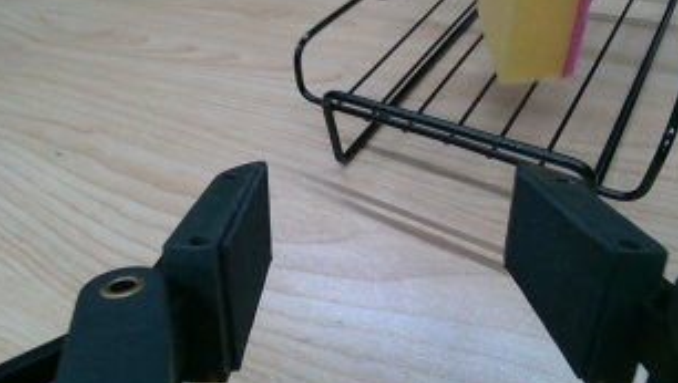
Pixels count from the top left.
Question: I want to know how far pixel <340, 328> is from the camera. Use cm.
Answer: Approx. 17.5 cm.

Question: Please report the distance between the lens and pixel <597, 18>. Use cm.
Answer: Approx. 28.6 cm.

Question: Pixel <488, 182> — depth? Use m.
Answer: Approx. 0.211 m.

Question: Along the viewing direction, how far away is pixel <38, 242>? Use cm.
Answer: Approx. 23.0 cm.

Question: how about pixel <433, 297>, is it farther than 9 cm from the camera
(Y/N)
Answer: Y.

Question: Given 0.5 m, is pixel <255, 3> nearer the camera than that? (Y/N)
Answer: Y.

